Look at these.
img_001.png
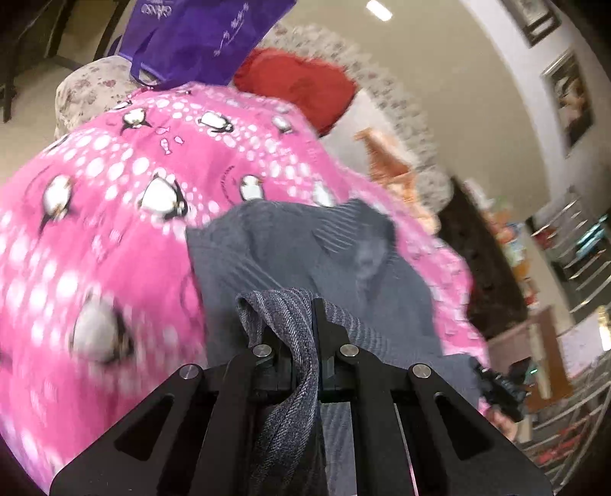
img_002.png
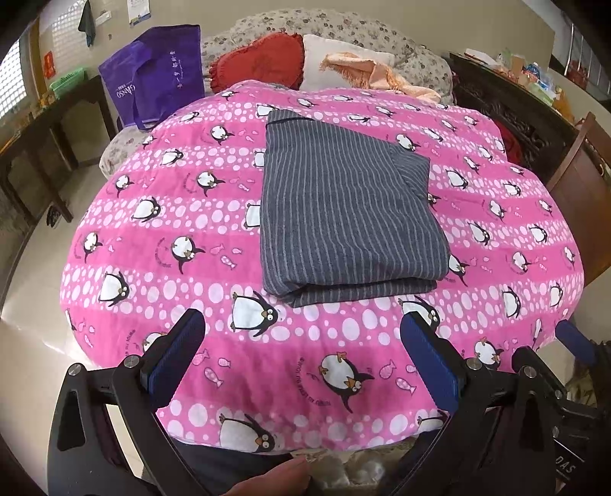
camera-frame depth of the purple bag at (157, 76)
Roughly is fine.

46 cm

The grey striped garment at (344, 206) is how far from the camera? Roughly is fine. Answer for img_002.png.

26 cm

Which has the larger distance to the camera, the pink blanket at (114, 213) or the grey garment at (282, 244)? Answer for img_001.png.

the grey garment

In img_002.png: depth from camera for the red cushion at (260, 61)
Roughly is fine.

71 cm

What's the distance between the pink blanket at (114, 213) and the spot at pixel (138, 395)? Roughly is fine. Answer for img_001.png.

15 cm

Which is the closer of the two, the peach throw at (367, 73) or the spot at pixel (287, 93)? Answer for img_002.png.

the spot at pixel (287, 93)

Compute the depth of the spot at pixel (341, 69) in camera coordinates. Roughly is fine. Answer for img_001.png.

66 cm

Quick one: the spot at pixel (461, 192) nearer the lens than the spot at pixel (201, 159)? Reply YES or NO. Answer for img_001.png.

NO

